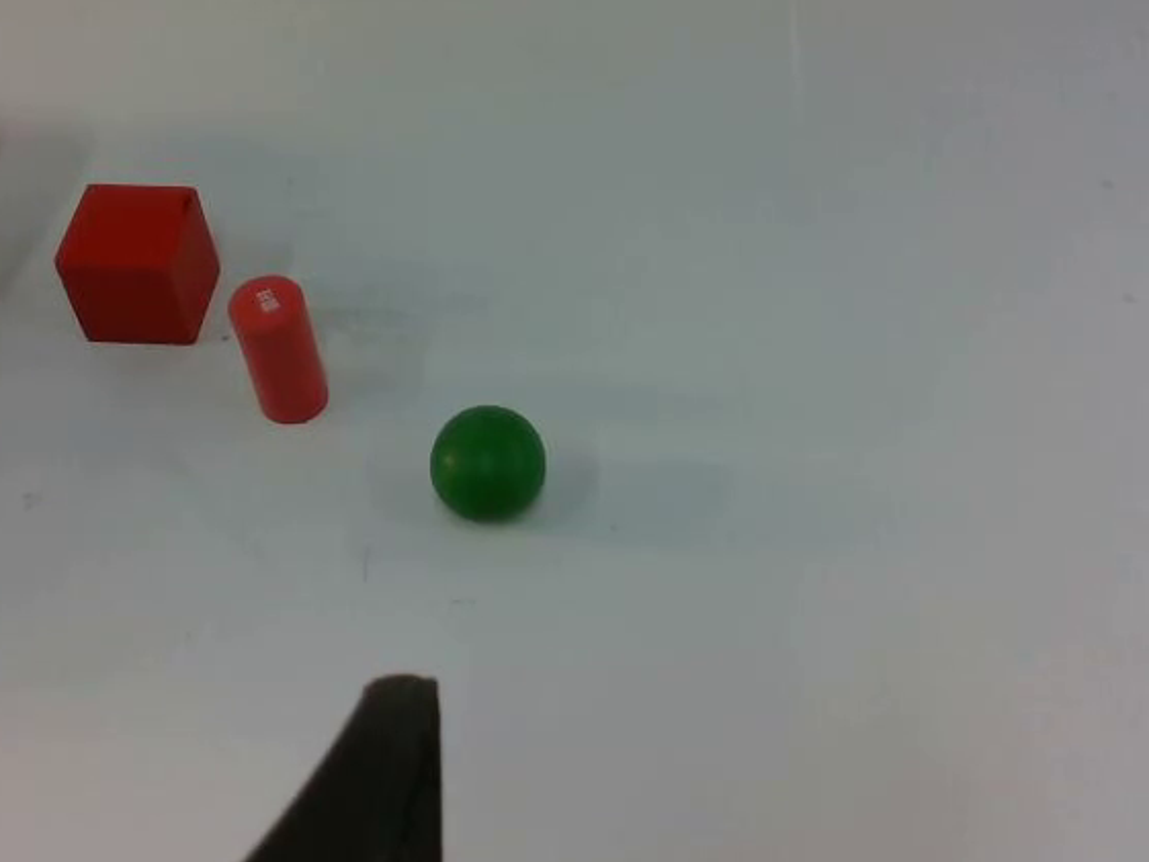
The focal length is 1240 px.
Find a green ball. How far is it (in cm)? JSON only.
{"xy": [488, 463], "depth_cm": 45.5}
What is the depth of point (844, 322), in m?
0.536
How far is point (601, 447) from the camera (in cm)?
49.8
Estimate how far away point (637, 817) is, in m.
0.399
